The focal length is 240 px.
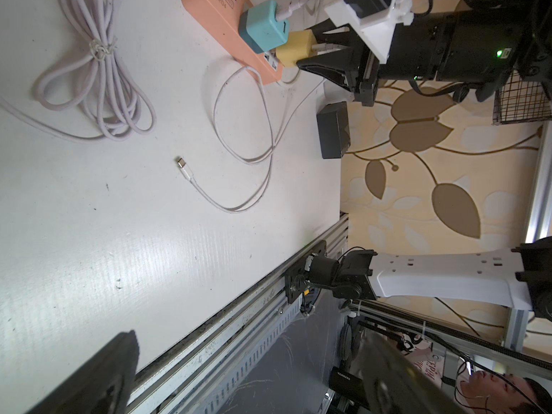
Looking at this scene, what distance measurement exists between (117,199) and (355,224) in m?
0.727

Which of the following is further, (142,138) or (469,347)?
(469,347)

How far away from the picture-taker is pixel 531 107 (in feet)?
1.723

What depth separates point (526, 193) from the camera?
60.0cm

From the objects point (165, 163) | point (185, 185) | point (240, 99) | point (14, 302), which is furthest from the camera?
point (240, 99)

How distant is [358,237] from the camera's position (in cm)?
81.4

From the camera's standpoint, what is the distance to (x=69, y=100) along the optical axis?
169 millimetres

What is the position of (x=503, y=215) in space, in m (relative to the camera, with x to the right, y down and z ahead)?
(0.527, 0.019, 0.627)

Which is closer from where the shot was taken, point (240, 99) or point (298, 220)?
point (240, 99)

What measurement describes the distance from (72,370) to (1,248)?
4.41 inches

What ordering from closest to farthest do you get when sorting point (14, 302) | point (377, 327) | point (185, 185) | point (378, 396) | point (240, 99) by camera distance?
point (378, 396), point (14, 302), point (185, 185), point (240, 99), point (377, 327)

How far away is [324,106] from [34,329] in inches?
23.21

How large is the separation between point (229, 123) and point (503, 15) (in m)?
0.286

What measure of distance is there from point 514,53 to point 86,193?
1.340 ft

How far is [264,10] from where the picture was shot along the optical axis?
25.6 cm

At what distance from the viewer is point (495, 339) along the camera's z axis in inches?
27.09

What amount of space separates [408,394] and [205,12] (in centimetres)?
32.4

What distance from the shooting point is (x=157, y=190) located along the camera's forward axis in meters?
0.236

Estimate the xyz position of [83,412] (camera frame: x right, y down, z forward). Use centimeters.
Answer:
(-5.3, 5.3, 6.0)

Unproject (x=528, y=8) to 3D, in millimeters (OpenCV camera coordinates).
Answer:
(221, -165, 242)

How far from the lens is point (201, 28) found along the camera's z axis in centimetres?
26.8

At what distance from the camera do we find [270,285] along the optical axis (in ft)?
1.454
